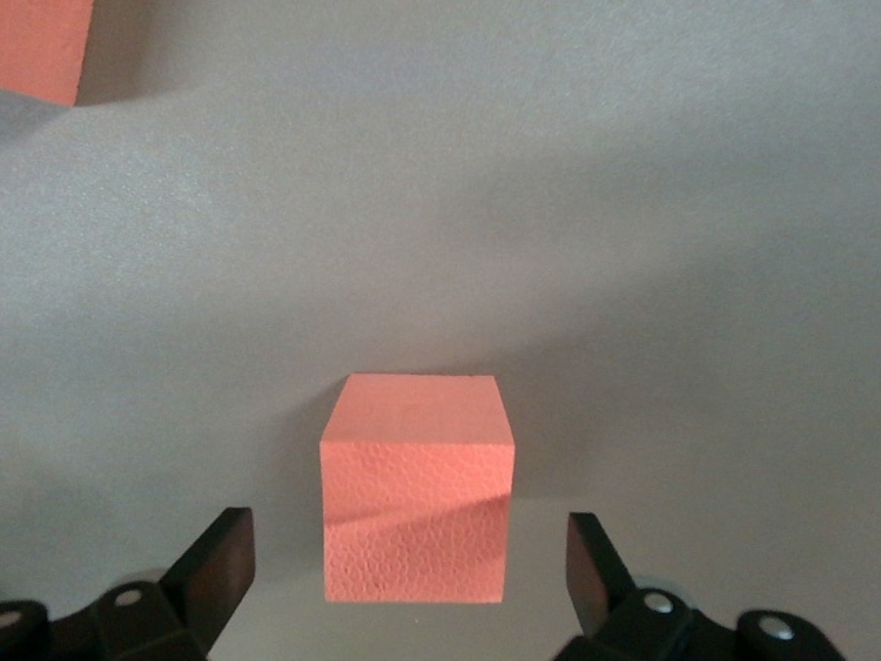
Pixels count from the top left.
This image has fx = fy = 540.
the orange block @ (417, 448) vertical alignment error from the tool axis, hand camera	2.8 centimetres up
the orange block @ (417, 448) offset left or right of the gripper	0.2 centimetres right
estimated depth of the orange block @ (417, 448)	16.2 centimetres
